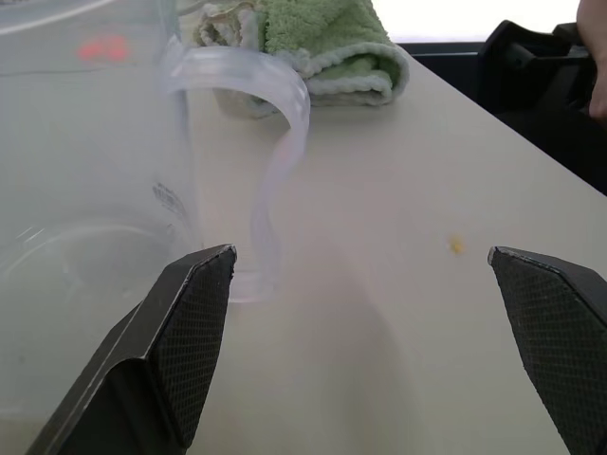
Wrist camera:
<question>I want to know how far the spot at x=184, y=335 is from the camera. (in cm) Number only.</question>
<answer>6.6</answer>
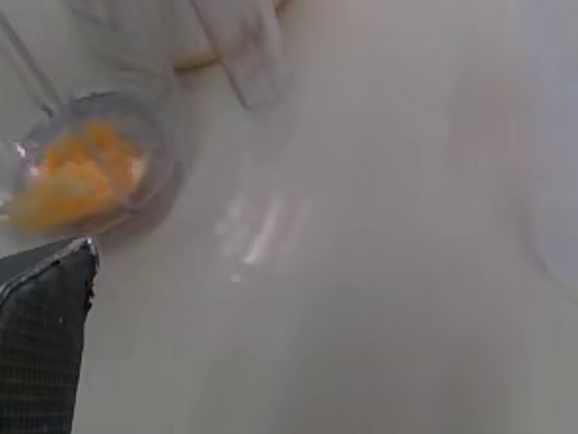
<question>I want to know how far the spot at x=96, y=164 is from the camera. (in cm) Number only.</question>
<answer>32.0</answer>
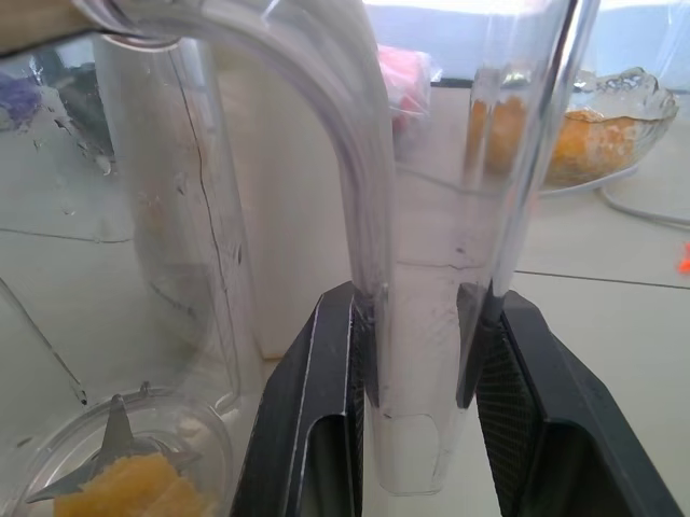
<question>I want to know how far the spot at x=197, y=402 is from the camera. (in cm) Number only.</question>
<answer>14.2</answer>
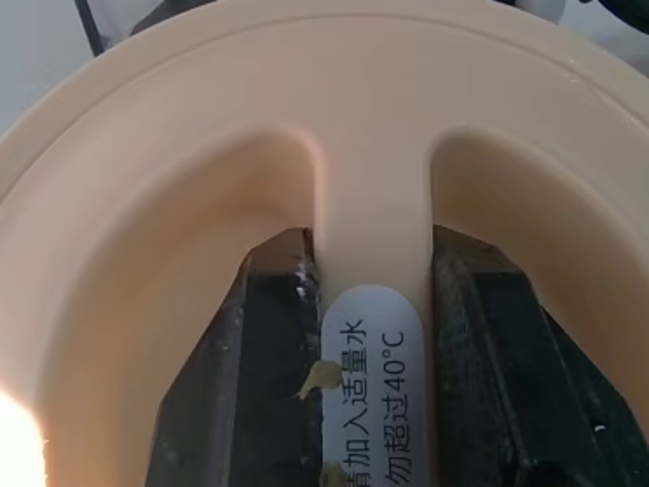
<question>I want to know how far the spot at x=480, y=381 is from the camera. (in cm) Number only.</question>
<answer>6.9</answer>
